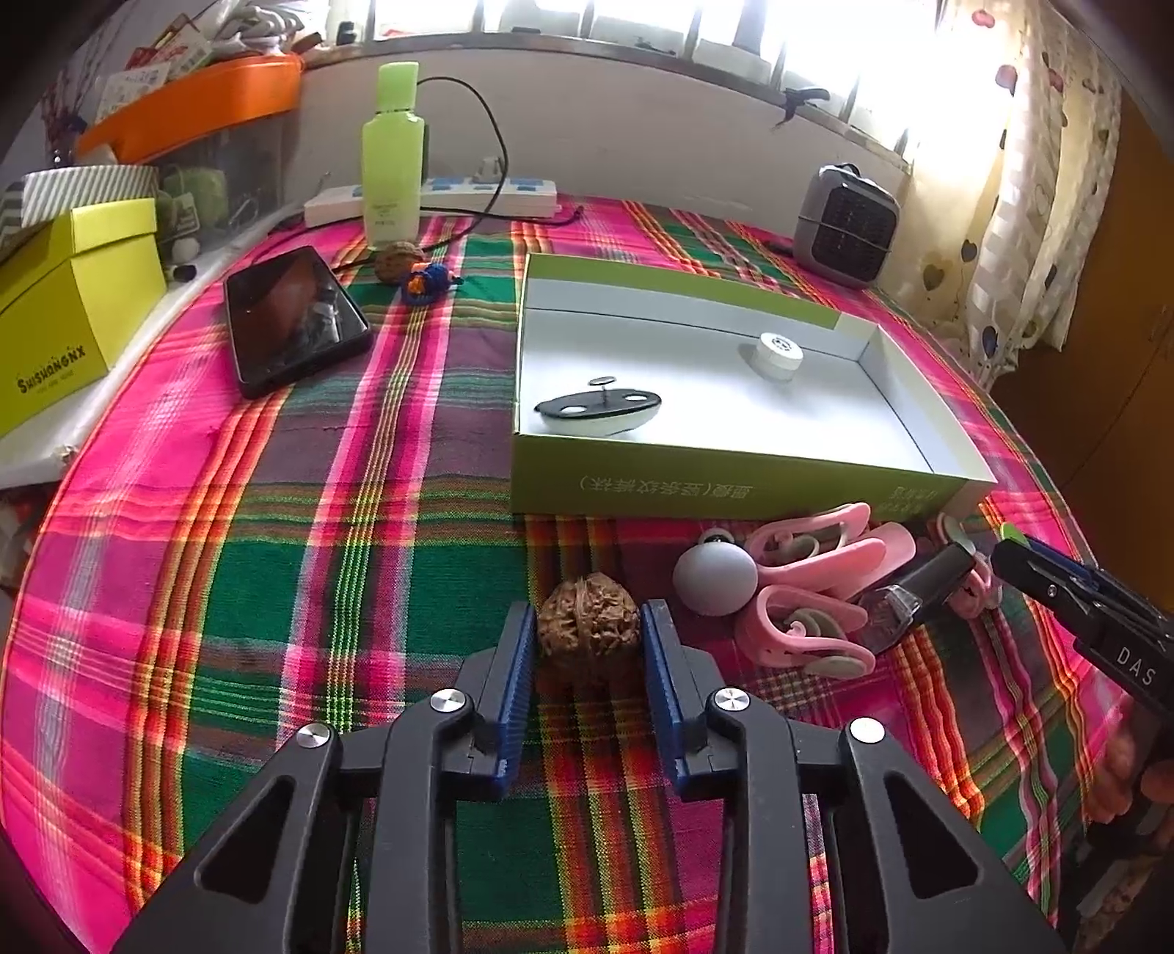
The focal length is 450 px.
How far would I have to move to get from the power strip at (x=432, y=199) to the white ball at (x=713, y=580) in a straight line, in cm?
41.0 cm

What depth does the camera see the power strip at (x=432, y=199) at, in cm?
Depth: 33.5 cm.

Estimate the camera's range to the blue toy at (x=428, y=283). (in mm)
228 mm from the camera.

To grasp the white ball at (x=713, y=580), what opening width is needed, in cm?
Around 2.4 cm across.

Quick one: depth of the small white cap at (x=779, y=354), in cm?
About 21.8 cm from the camera.

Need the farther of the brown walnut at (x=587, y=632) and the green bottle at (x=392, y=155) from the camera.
The green bottle.

